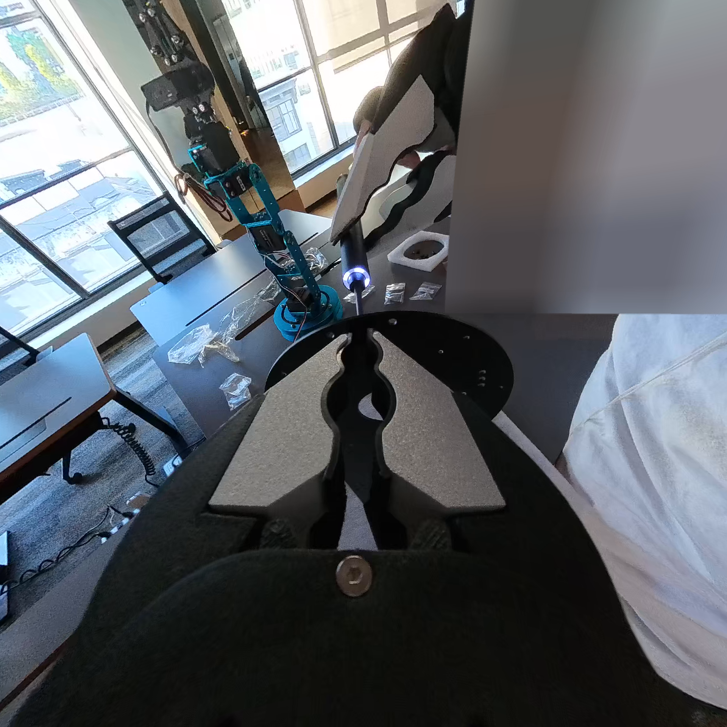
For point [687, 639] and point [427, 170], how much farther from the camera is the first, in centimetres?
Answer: 6.4 cm.
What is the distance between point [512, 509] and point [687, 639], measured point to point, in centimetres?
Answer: 38.8 cm.
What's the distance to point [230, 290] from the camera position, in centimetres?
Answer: 165.2 cm.
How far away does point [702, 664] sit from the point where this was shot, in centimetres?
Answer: 26.9 cm.
